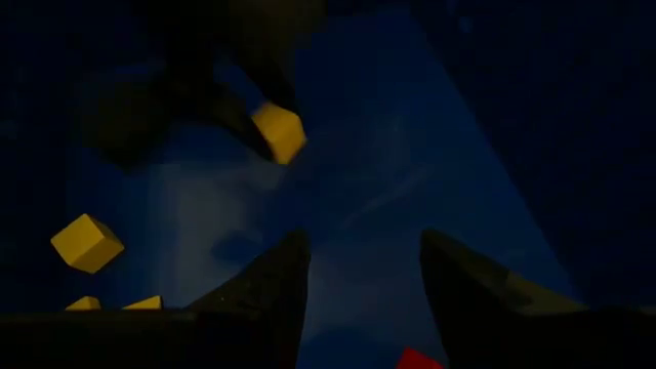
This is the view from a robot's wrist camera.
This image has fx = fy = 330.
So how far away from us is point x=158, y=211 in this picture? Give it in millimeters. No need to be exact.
About 294 mm.
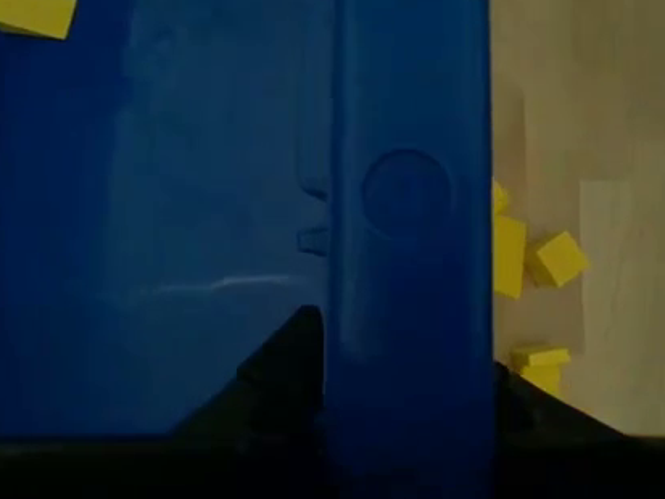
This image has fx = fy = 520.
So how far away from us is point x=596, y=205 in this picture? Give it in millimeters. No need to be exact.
About 420 mm.
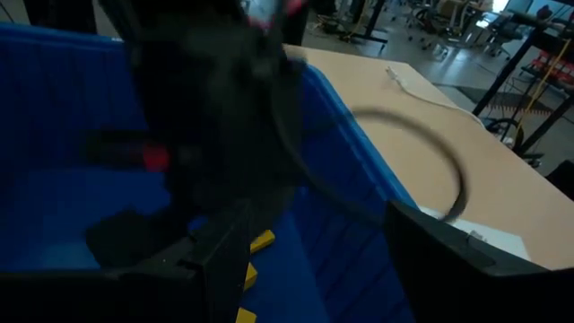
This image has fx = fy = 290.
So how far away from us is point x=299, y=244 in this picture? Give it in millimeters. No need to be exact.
About 439 mm.
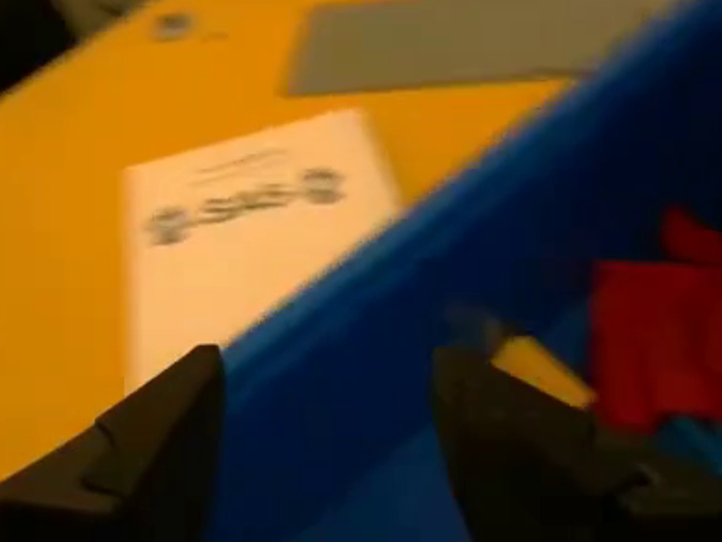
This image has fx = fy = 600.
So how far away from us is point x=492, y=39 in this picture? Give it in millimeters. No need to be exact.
About 712 mm.
